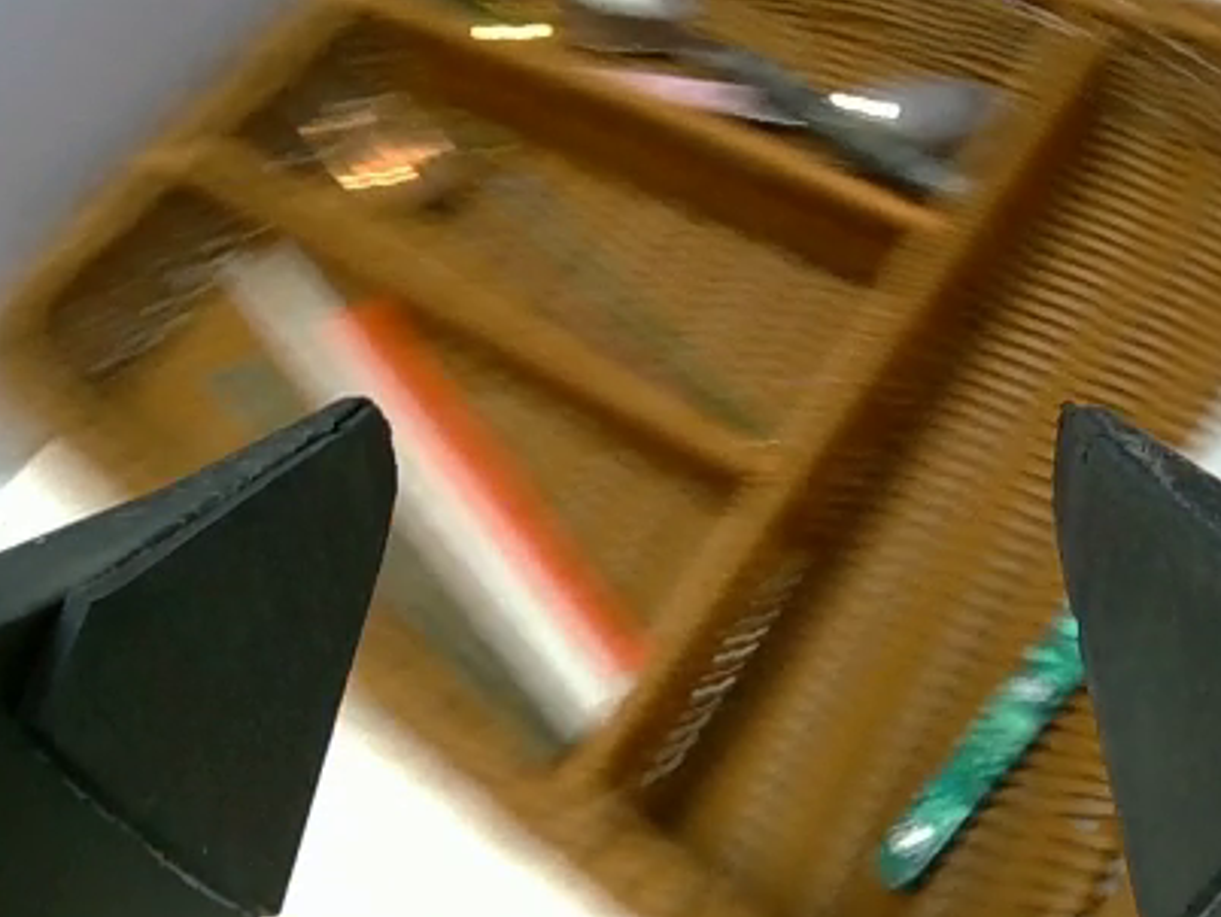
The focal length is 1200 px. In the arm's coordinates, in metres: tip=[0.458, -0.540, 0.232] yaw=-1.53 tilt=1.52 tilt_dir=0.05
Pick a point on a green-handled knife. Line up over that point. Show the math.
Green-handled knife: at (982, 754)
Going straight down, the gripper lands at: (882, 803)
Error right in the image ~ 0.026 m
Error up in the image ~ 0.008 m
Image right, in the arm's axes = (cos(yaw), sin(yaw)) = (cos(-1.53), sin(-1.53)) = (0.041, -0.999)
Image up, in the arm's axes = (-sin(yaw), cos(yaw)) = (0.999, 0.041)
Move = error right * image right + error up * image up = 0.026 * (0.041, -0.999) + 0.008 * (0.999, 0.041) = (0.009, -0.026) m
Target = tip + move = (0.458, -0.540) + (0.009, -0.026) = (0.467, -0.566) m
Distance to move = sqrt(0.009**2 + (-0.026)**2) = 0.028 m
Lined up before moving (within 0.02 m)? 0.028 >= 0.02, so no
